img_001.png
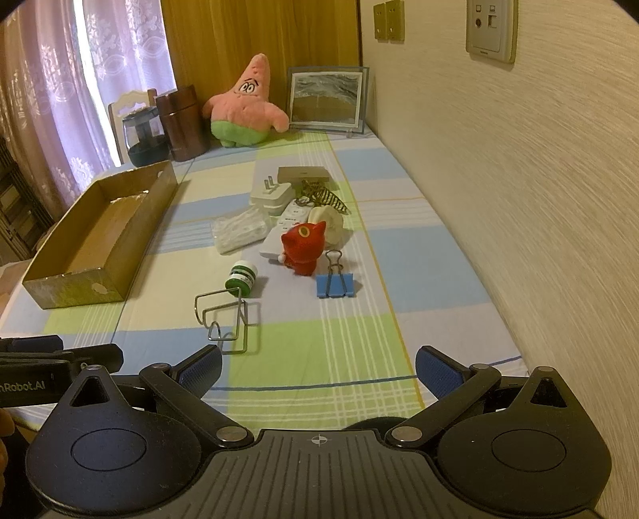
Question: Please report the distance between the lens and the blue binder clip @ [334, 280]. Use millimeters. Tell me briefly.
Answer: Looks like 328 millimeters.

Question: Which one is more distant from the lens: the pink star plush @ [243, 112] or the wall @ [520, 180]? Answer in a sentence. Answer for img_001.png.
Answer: The more distant is the pink star plush.

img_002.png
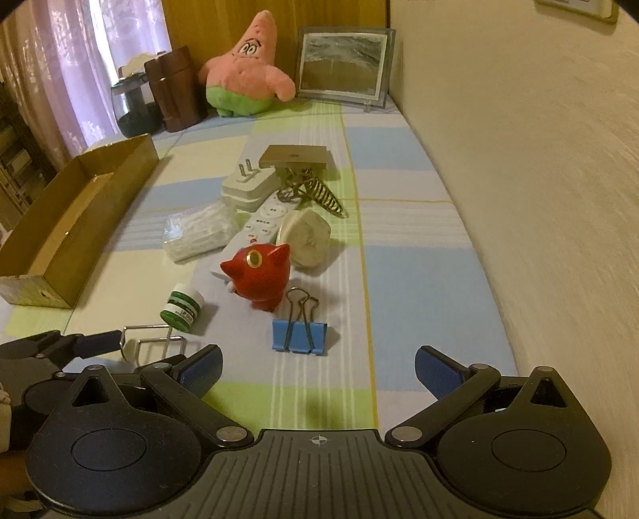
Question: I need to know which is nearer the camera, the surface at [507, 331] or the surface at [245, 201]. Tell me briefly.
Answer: Looks like the surface at [507, 331].

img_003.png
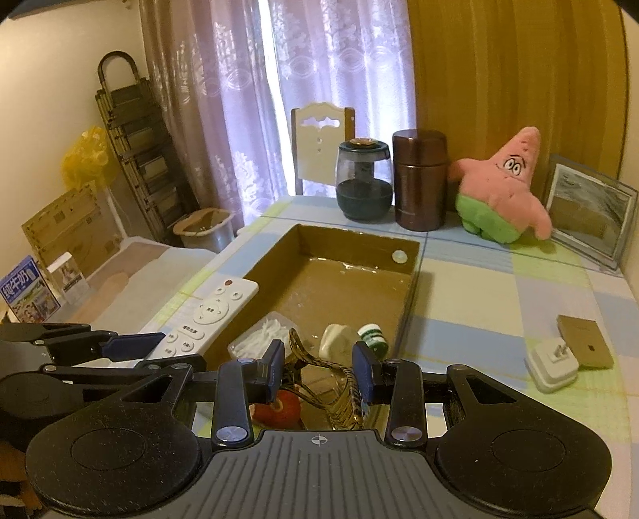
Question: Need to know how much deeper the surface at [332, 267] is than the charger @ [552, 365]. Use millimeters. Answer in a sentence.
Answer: The surface at [332, 267] sits 247 millimeters further back.

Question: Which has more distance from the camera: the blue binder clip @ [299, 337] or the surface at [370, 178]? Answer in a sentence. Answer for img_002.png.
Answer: The surface at [370, 178] is the more distant one.

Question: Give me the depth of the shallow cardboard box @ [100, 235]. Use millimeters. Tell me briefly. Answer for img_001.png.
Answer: Estimated at 475 millimeters.

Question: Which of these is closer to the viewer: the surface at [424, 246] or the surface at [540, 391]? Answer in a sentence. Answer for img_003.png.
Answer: It looks like the surface at [540, 391] is nearer.

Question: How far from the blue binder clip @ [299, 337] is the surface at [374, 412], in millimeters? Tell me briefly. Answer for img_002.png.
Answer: Around 79 millimeters.

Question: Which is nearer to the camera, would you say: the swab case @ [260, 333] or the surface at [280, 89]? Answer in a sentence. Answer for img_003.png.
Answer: The swab case @ [260, 333] is closer to the camera.

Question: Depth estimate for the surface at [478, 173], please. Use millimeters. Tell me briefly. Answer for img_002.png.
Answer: About 262 millimeters from the camera.

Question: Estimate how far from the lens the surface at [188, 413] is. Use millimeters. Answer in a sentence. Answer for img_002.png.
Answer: It's 62 millimeters away.

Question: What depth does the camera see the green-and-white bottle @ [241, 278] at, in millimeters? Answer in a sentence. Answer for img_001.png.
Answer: The camera is 324 millimeters from the green-and-white bottle @ [241, 278].

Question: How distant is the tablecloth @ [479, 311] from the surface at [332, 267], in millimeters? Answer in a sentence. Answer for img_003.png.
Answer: I get 249 millimeters.

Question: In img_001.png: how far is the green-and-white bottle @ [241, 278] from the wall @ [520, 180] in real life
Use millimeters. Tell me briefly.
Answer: Roughly 308 millimeters.

